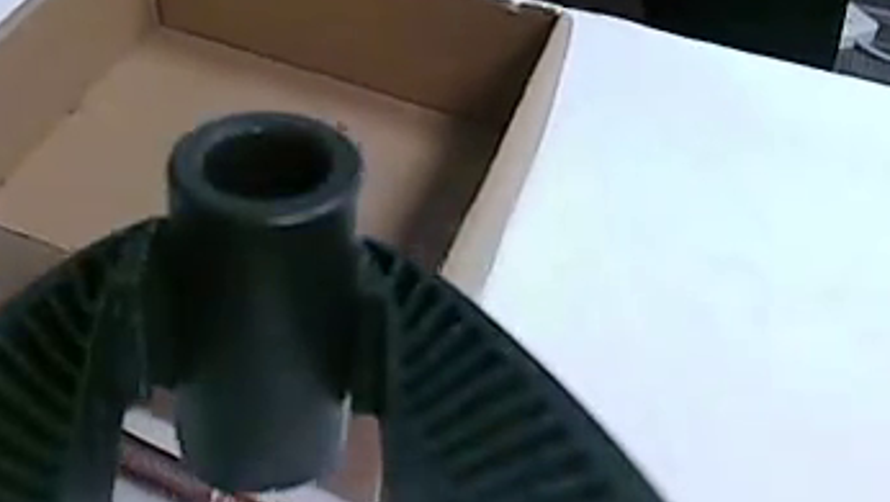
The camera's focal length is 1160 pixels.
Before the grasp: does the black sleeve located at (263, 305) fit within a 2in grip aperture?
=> yep
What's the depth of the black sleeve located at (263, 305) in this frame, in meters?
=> Approximately 0.124m.
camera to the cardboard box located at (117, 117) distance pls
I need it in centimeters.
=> Close to 38.8cm.
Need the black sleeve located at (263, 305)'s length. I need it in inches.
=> Roughly 1.8in at its longest.
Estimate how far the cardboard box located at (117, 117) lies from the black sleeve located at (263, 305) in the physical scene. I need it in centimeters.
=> Around 27.1cm, point to point.
